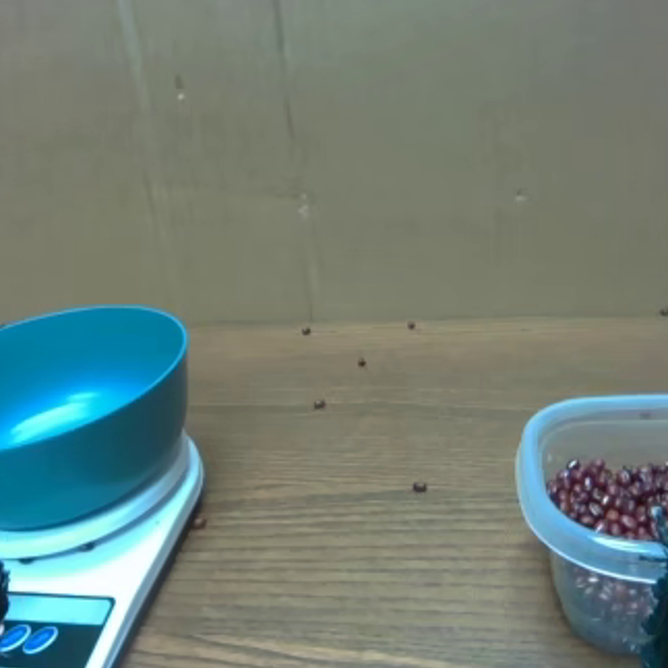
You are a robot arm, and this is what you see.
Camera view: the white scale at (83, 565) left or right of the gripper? left
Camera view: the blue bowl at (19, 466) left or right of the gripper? left
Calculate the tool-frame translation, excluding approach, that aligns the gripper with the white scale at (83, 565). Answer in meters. left by 0.129, then down by 0.175
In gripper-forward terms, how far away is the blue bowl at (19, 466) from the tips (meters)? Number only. 0.183
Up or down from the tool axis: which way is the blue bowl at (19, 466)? down
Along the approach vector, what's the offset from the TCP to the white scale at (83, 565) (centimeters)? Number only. 19.1
